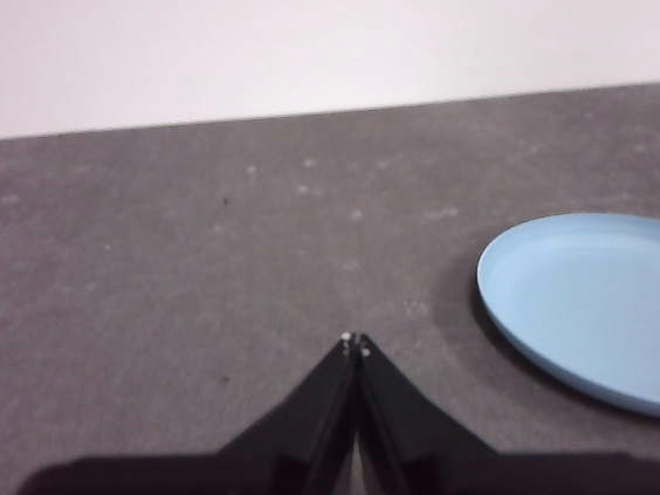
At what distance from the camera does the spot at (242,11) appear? about 704 mm
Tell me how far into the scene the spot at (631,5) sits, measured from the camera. about 791 mm
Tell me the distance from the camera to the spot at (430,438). about 82 mm
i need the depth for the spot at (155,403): about 297 mm
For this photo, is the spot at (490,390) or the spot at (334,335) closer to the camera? the spot at (490,390)
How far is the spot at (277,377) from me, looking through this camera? about 308 mm
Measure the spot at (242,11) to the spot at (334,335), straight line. about 531 mm
